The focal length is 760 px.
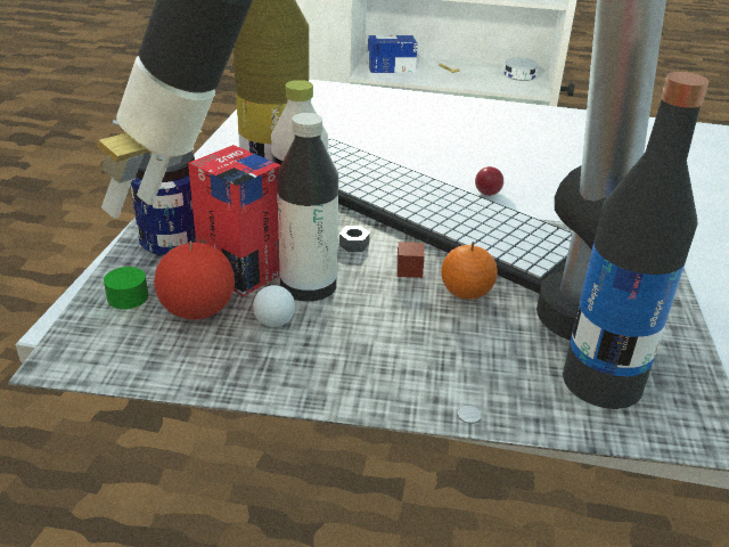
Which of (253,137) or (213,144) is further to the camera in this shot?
(213,144)

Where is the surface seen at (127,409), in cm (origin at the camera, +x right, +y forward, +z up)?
(-47.8, 153.5, -27.4)

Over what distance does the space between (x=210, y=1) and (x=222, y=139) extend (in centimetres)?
71.6

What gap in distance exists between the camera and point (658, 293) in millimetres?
634

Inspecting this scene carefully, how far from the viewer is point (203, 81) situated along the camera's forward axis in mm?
505

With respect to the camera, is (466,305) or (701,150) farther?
(701,150)

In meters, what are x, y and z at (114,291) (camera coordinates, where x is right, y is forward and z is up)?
(-0.259, 0.792, -0.018)

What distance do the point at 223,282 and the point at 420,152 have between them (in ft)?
1.625

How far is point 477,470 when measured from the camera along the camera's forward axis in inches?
56.57

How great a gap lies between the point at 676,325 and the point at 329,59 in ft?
4.042

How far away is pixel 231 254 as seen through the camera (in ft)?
2.658

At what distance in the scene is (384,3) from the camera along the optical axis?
200.1 cm

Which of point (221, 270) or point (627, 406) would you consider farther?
point (221, 270)

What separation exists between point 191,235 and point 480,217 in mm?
355

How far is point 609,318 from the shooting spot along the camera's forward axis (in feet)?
2.154

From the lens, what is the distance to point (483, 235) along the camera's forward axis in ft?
3.033

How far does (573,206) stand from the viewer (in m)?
0.738
